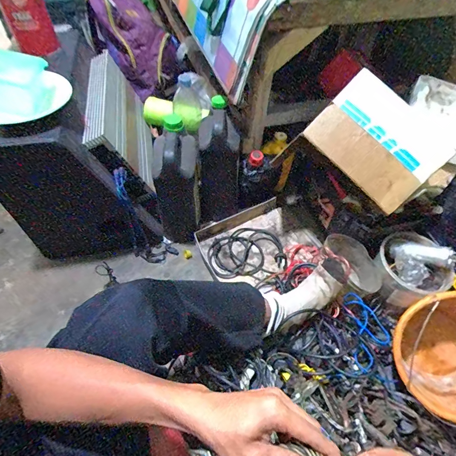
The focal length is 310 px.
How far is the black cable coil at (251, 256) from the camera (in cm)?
93.0
